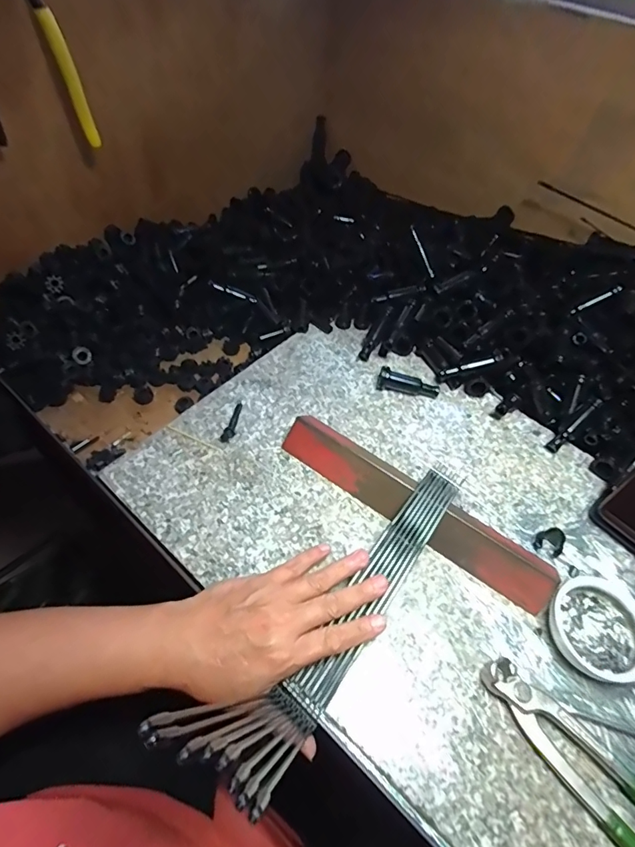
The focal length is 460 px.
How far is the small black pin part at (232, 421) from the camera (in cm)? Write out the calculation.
Opposite edges: (242, 403), (221, 443)
Real size ≈ 4.4 cm
Size in pixels = √((242 - 221)² + (443 - 403)²) = 45 px
Distance from the camera = focal length × real size / size in pixels = 460 × 4.4 / 45 = 45.0 cm
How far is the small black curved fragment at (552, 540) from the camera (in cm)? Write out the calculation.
Opposite edges: (532, 542), (565, 542)
Real size ≈ 2.8 cm
Size in pixels = 565 - 532 = 33 px
Distance from the camera = focal length × real size / size in pixels = 460 × 2.8 / 33 = 39.0 cm
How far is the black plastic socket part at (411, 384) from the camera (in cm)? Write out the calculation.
Opposite edges: (377, 378), (439, 388)
Real size ≈ 6.8 cm
Size in pixels = √((439 - 377)² + (388 - 378)²) = 63 px
Distance from the camera = focal length × real size / size in pixels = 460 × 6.8 / 63 = 49.7 cm
